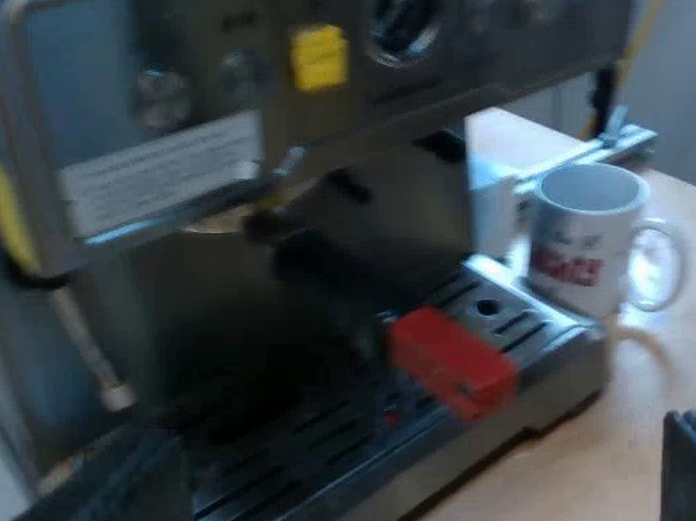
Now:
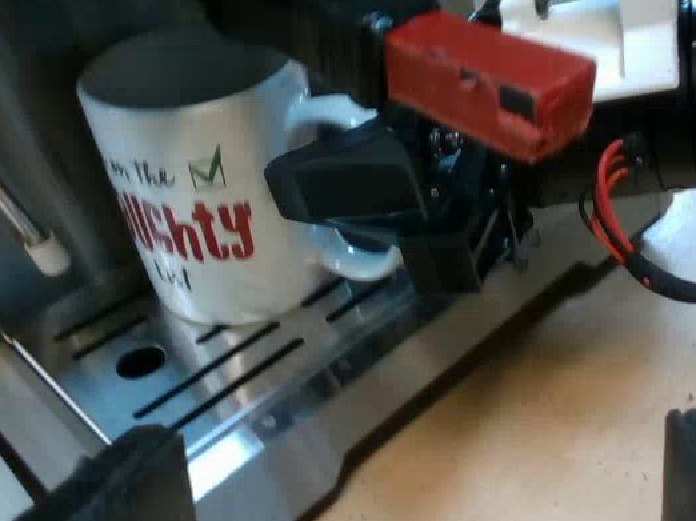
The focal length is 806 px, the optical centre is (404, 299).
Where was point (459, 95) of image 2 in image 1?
[430, 376]
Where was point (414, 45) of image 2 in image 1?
[407, 335]
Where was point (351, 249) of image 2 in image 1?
hidden
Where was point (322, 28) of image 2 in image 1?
[349, 309]
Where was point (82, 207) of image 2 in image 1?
[146, 356]
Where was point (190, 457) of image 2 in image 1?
out of view
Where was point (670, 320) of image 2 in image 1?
[593, 480]
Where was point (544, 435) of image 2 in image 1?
out of view
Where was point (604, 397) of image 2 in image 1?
out of view
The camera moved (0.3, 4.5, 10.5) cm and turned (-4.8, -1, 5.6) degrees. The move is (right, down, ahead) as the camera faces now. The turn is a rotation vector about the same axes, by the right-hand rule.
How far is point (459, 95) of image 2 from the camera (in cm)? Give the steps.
Same point in image 1: (430, 376)
Lens distortion: small
Corrected for the turn = (430, 376) rotated by (4.8, 1, -5.6) degrees = (448, 305)
Parallax in y = 305 - 95 = 210 px
Pixels from centre = 305 - 299 = 6 px
Depth = (focal length × move down - pixels from centre × move ahead) / parallax = (806 × 4.5 - 6 × 10.5) / 210 = (3627 - 63) / 210 = 3564 / 210 = 17.0 cm
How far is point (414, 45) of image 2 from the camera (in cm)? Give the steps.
Same point in image 1: (407, 335)
Lens distortion: small
Corrected for the turn = (407, 335) rotated by (4.8, 1, -5.6) degrees = (421, 266)
Parallax in y = 266 - 45 = 221 px
Pixels from centre = 266 - 299 = -33 px
Depth = (focal length × move down - pixels from centre × move ahead) / parallax = (806 × 4.5 - (-33) × 10.5) / 221 = (3627 - (-346.5)) / 221 = 3973.5 / 221 = 18.0 cm
